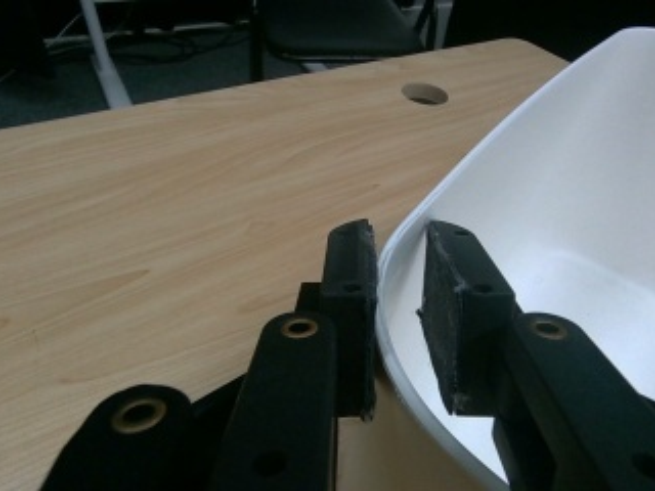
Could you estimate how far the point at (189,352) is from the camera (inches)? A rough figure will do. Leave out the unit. 9
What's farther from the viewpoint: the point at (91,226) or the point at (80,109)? point at (80,109)
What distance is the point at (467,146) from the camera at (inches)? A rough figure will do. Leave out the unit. 16
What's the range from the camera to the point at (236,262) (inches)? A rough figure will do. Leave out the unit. 11
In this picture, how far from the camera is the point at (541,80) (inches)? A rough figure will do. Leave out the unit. 20
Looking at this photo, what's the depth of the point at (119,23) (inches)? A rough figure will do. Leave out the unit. 75
